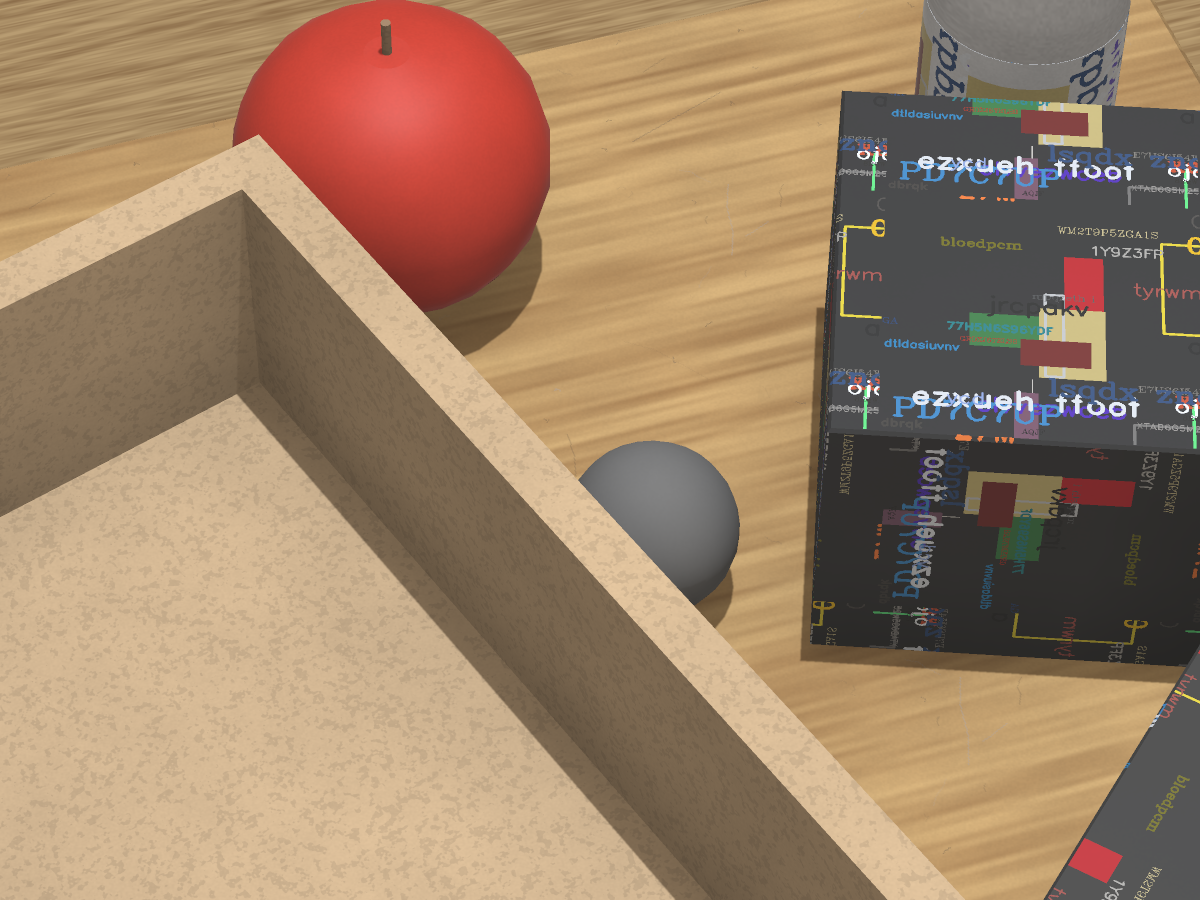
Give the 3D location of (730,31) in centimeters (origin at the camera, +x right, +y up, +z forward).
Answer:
(3.7, 11.7, 109.5)

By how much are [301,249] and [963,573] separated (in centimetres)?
17.6

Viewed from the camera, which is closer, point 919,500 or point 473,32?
point 919,500

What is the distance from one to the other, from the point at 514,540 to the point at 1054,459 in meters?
0.126

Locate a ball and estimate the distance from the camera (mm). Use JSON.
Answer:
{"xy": [670, 510], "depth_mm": 933}

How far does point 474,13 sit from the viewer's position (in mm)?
2234

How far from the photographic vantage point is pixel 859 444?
2.946 feet

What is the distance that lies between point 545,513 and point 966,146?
150 mm

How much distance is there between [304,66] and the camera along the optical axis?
984 millimetres

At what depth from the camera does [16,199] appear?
1.052m

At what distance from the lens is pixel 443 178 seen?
0.973 m

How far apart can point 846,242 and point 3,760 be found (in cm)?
23.6

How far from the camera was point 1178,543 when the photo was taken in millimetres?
918

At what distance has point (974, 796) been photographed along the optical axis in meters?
0.930

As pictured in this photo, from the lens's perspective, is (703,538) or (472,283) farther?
(472,283)

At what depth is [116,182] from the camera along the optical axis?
1.056m

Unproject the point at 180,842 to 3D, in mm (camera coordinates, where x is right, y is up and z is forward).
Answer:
(-98, -92, 916)

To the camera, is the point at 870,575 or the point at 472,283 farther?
the point at 472,283
